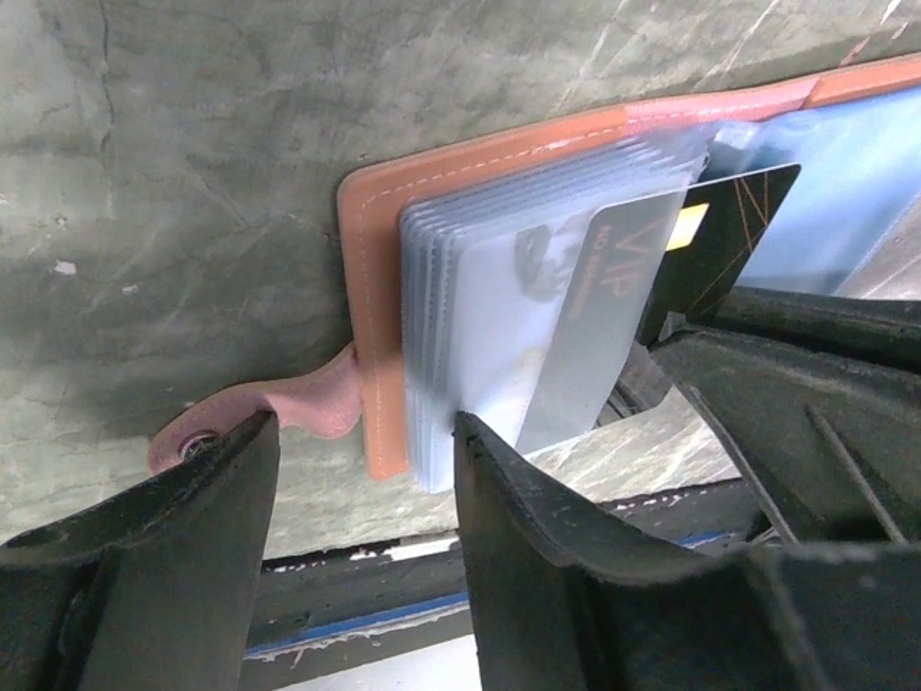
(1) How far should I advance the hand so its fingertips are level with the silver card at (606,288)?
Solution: 13 millimeters
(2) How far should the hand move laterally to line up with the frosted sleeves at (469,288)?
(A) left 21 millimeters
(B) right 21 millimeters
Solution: B
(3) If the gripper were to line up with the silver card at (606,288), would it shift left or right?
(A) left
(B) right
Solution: B
